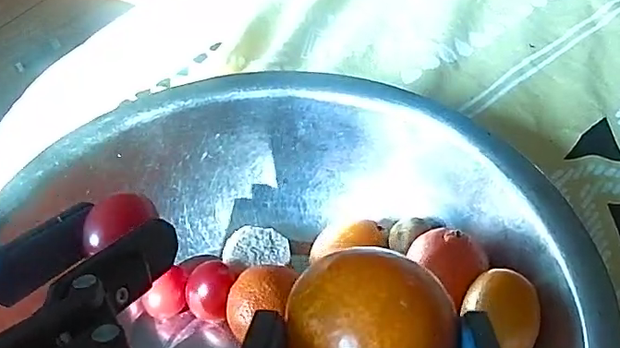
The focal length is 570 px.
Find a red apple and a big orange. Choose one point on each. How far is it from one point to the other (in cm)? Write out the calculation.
Red apple: pixel (117, 221), depth ~ 17.9 cm
Big orange: pixel (370, 333), depth ~ 10.7 cm
Difference in the image plane ~ 8.5 cm
Depth difference = 17.9 - 10.7 = 7.2 cm
Distance = sqrt(difference in the image plane**2 + depth difference**2) = sqrt(8.5**2 + 7.2**2) = 11.1 cm
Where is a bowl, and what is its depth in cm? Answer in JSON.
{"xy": [510, 161], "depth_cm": 24.9}
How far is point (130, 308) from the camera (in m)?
0.278
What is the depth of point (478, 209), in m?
0.258
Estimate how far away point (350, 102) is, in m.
0.282
